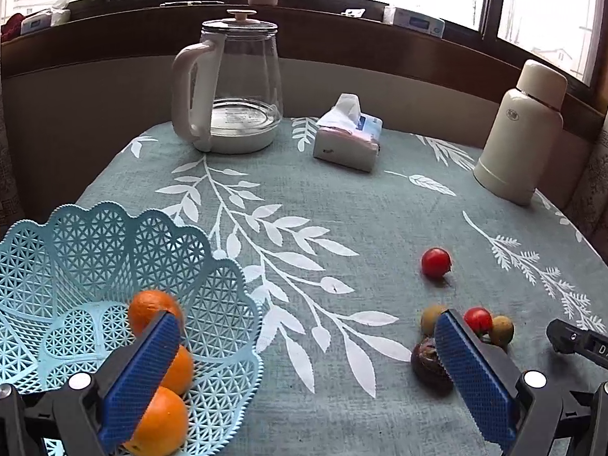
Of the tomato at (436, 262) and the kettle, the one nearer the lens is the tomato.
Of the soft plastic-wrapped tissue pack at (347, 138) and the pale blue plastic lattice basket, the one in front from the camera's view is the pale blue plastic lattice basket.
To fit around the soft plastic-wrapped tissue pack at (347, 138), the fingers should spread 9.2 cm.
The Euclidean distance from the soft plastic-wrapped tissue pack at (347, 138) to the tomato at (436, 262) measures 22.7 cm.
